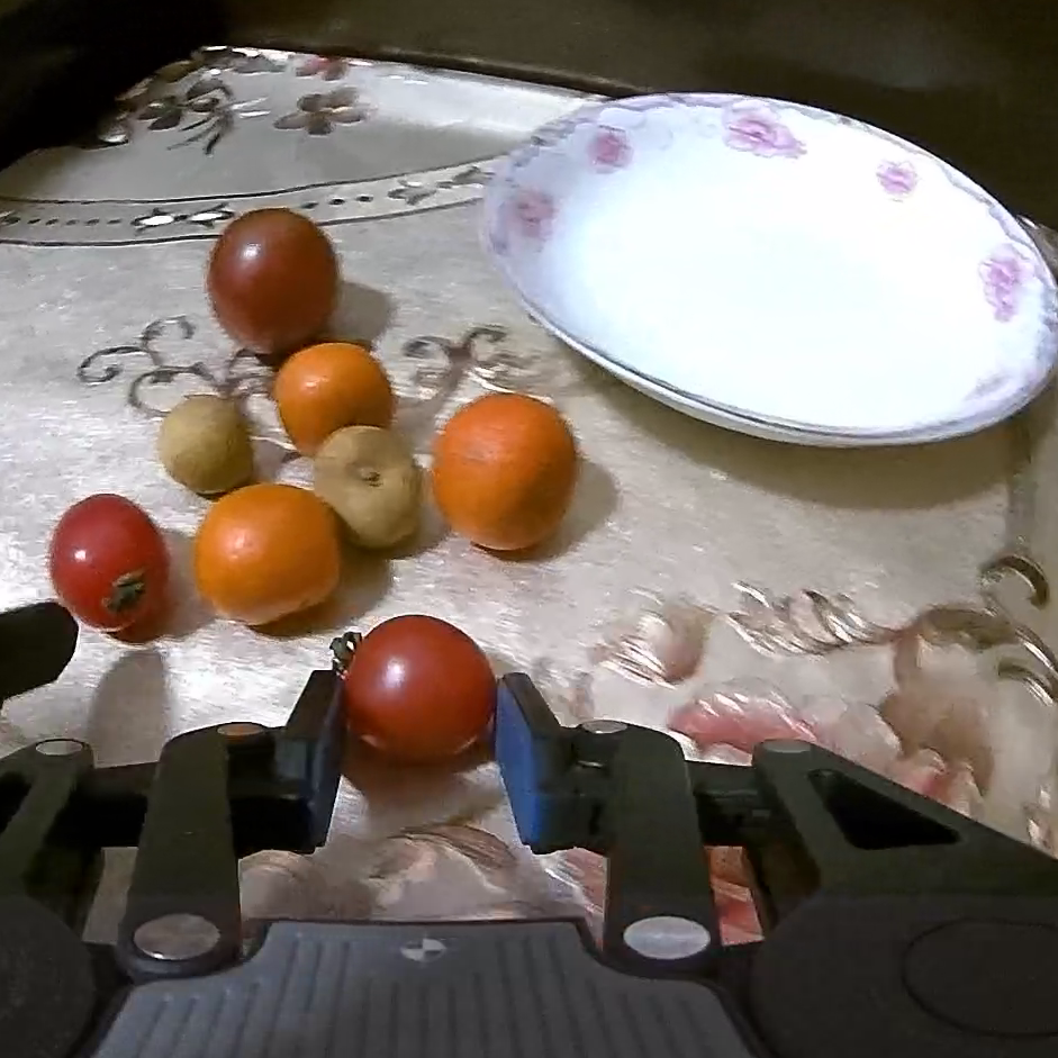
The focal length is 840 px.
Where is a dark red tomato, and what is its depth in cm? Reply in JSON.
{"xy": [419, 685], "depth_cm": 13.4}
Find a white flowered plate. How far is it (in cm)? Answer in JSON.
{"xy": [781, 269], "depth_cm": 24.6}
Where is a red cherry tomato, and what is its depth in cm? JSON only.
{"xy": [107, 553], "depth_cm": 17.2}
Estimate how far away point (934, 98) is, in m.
0.255
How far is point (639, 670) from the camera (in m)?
0.171
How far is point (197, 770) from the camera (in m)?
0.085
